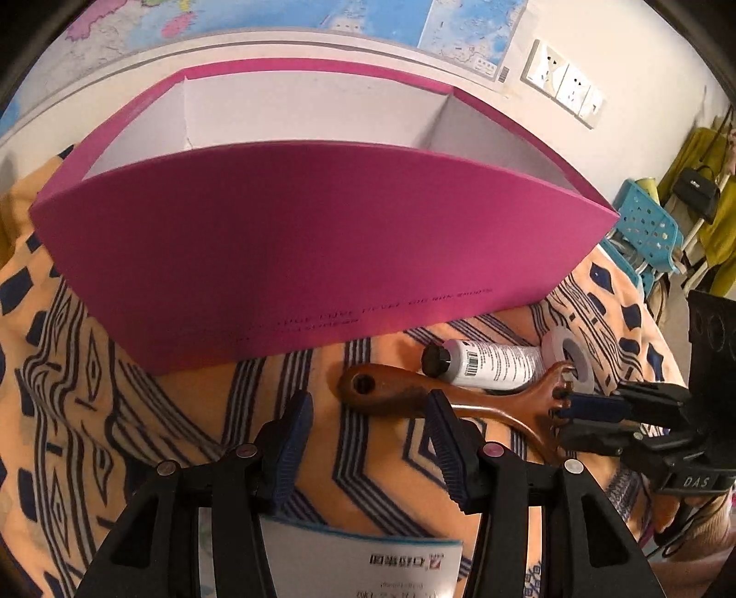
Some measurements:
Operator: Find the depth of the brown wooden back scratcher at pixel 396,396. (Unit: mm) Return JSON.
Robot: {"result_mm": 121}
Operator: Find the depth of the pink box at pixel 322,239. (Unit: mm) Return JSON.
Robot: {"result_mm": 82}
Operator: Find the depth of the surface at 144,322. (Unit: mm) Return JSON.
Robot: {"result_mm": 80}
Operator: Find the depth of the surface at 549,158. (Unit: mm) Return JSON.
Robot: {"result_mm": 169}
Operator: Find the depth of the surface at 351,538. (Unit: mm) Return JSON.
Robot: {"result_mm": 81}
